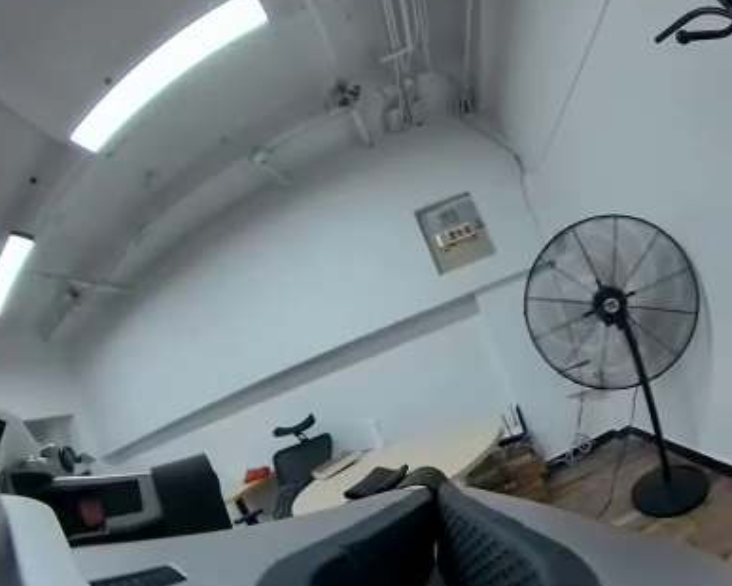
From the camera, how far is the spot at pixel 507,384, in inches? 75.2 in or so.
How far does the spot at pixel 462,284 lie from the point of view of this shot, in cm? Approximately 214.2 cm.
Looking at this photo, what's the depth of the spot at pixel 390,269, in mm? 2339 mm from the camera.
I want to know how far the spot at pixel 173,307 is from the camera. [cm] I'd say 296.8 cm.
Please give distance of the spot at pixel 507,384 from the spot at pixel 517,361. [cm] Just about 19.2 cm.
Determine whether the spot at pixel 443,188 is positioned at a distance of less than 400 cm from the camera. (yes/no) yes
